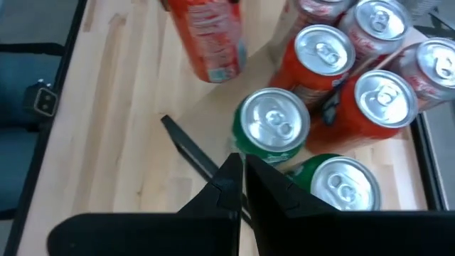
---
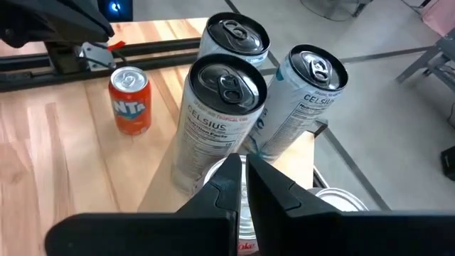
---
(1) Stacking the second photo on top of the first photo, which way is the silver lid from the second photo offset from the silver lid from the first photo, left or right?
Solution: Left.
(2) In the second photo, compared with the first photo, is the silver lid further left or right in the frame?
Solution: Left.
